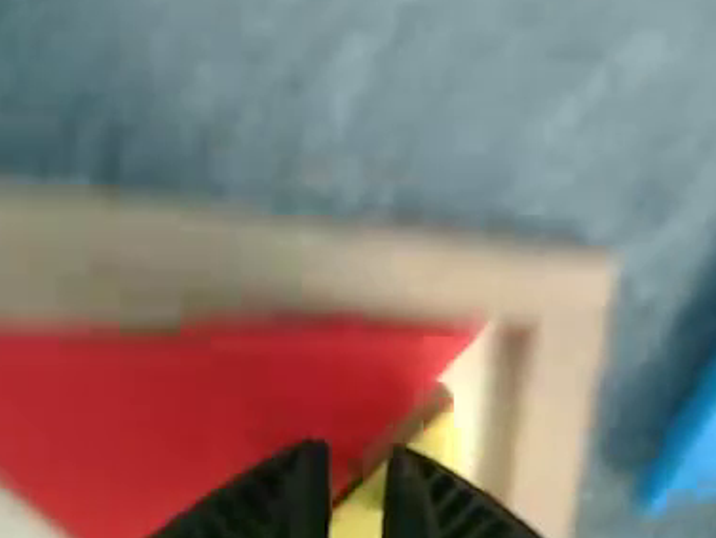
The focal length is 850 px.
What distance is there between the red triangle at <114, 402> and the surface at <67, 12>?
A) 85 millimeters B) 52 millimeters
B
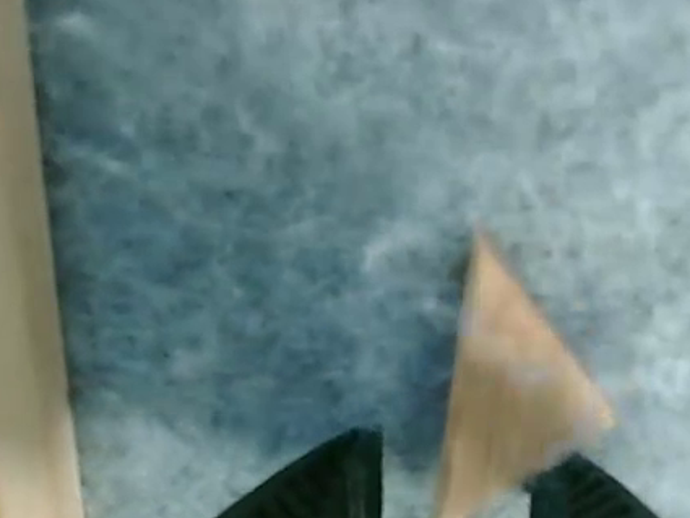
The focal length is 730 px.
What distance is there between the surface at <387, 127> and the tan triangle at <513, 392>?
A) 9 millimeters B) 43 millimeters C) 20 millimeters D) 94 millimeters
B
